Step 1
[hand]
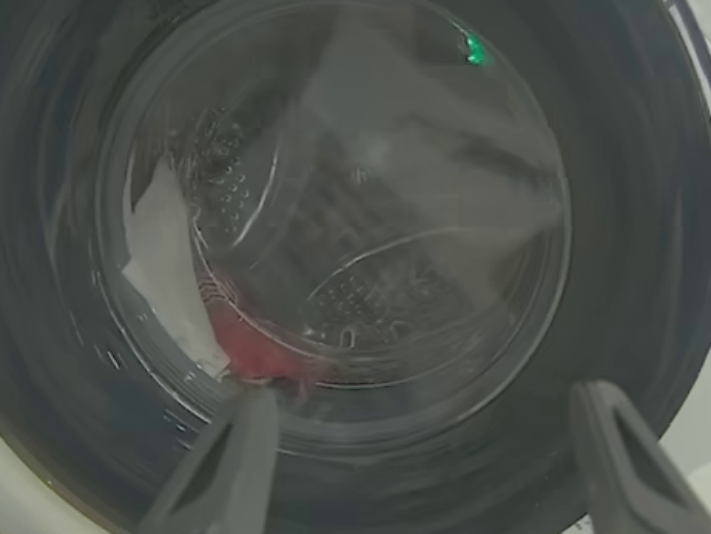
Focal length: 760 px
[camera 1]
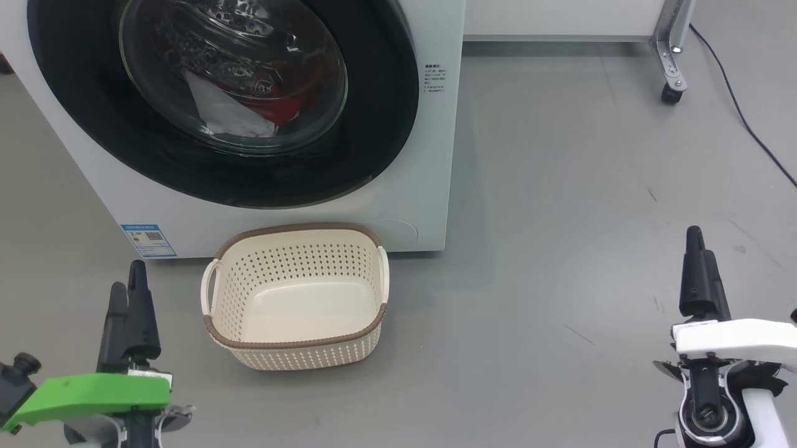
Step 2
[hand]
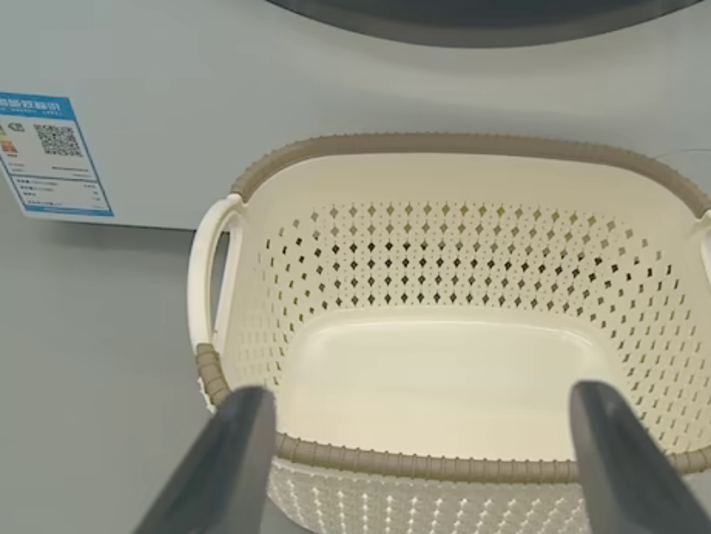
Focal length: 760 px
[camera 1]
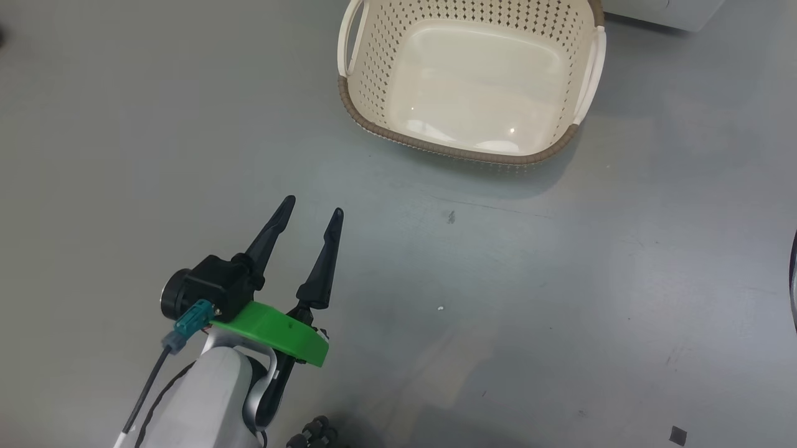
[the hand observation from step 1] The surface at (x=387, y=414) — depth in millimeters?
436
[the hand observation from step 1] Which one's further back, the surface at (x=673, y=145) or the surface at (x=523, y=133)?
surface at (x=523, y=133)
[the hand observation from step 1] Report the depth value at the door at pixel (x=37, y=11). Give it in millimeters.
328
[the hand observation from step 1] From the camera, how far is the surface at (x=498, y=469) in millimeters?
410
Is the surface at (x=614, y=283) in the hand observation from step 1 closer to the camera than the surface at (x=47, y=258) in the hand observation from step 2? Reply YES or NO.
YES
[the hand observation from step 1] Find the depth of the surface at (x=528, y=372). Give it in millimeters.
405
